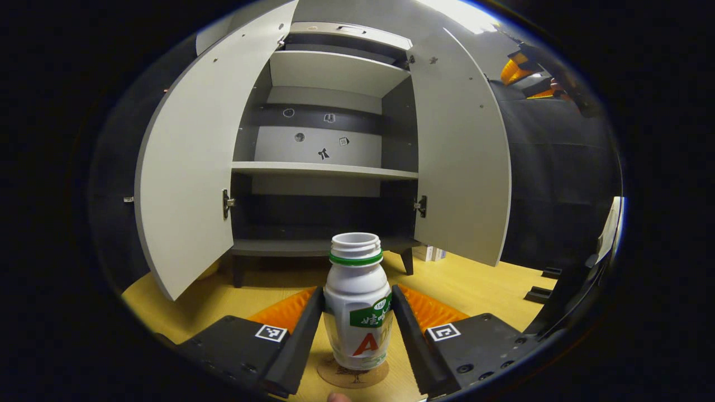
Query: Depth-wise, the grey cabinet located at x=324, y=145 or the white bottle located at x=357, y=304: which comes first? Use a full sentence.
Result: Of the grey cabinet located at x=324, y=145 and the white bottle located at x=357, y=304, the camera is closer to the white bottle.
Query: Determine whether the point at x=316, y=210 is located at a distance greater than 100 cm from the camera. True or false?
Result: False.
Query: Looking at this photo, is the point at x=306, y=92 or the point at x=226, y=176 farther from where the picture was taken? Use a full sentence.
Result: Comparing the point at x=226, y=176 and the point at x=306, y=92, the more distant object is the point at x=306, y=92.
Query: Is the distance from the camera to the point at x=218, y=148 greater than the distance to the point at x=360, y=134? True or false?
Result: False.
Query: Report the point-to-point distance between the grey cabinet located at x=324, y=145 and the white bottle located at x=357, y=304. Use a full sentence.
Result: The grey cabinet located at x=324, y=145 and the white bottle located at x=357, y=304 sit about 66.9 cm from each other.
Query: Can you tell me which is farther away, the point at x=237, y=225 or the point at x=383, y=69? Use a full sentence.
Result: Comparing the point at x=383, y=69 and the point at x=237, y=225, the more distant object is the point at x=383, y=69.
